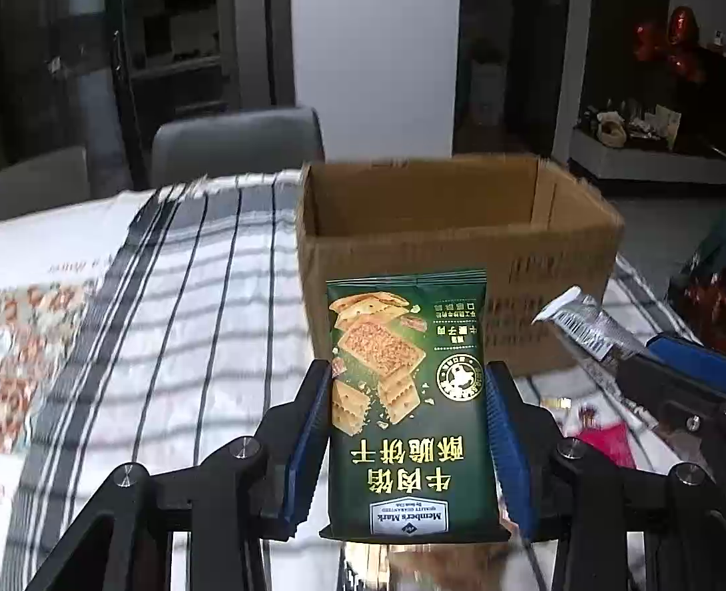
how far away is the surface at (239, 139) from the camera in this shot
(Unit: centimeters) Approximately 74.7 cm.
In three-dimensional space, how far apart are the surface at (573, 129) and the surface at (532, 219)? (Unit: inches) Approximately 92.2 in.
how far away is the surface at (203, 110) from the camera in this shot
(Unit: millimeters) Approximately 2976 mm.
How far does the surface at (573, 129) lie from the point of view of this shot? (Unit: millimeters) Approximately 2192 mm.
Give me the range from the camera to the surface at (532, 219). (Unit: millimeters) Approximately 392 mm.
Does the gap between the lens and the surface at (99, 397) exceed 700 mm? No.
